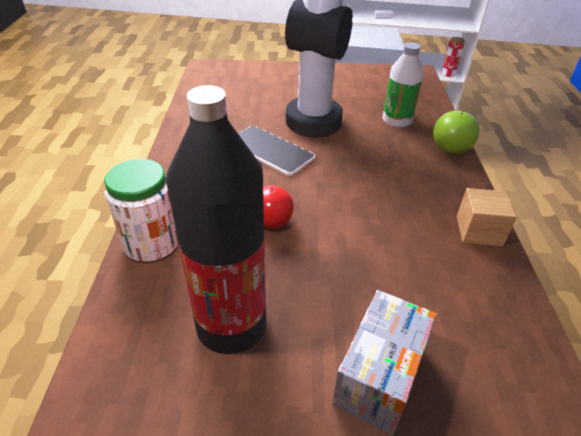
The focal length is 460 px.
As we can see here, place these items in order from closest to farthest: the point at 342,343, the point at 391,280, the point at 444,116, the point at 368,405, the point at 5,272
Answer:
1. the point at 368,405
2. the point at 342,343
3. the point at 391,280
4. the point at 444,116
5. the point at 5,272

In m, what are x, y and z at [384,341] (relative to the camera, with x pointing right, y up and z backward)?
(0.098, -0.129, -0.479)

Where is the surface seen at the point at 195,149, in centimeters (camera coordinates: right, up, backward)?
(-7.8, 5.6, -38.0)

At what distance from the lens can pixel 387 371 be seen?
0.455 metres

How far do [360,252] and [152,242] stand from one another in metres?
0.294

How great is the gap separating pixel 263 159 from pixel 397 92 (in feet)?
0.974

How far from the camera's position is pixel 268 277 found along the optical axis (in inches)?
24.97

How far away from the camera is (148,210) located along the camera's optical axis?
587mm

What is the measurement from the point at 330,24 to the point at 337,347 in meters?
0.518

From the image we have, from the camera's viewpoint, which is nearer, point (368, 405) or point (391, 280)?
point (368, 405)

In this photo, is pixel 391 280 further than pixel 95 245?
No

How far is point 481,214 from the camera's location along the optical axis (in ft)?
2.141

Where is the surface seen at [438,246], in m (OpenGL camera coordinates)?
(0.219, -0.043, -0.686)

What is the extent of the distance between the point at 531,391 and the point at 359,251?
274 mm

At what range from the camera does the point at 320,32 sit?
30.41 inches

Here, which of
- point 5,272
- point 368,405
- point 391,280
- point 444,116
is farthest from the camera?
point 5,272

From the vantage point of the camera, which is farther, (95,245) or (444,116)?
(95,245)

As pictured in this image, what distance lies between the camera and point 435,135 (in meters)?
0.851

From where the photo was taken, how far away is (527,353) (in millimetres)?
555

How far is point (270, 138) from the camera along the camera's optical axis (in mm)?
879

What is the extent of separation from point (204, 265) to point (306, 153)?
17.57 inches

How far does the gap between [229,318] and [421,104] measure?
717 millimetres

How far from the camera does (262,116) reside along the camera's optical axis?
95.5 cm
